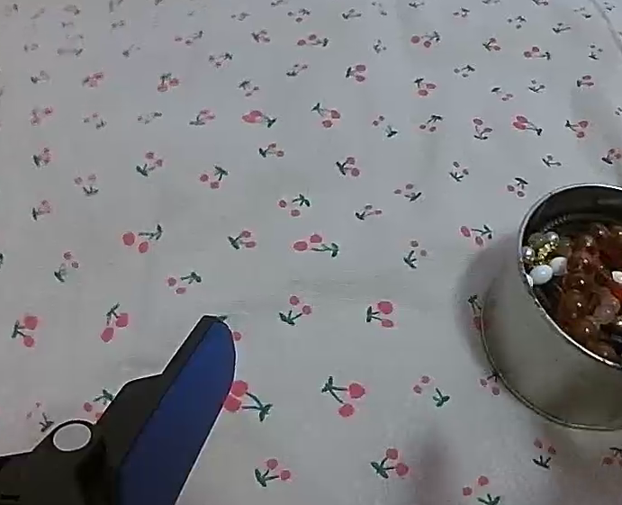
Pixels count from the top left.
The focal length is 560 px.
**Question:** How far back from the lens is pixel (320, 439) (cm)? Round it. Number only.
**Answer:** 19

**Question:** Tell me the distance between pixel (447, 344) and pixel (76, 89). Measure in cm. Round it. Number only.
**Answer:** 24

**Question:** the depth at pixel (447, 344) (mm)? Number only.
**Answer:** 219

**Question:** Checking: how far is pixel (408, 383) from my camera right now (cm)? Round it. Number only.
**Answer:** 21

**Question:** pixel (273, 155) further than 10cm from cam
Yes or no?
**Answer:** yes

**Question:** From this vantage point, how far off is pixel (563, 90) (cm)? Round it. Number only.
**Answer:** 32

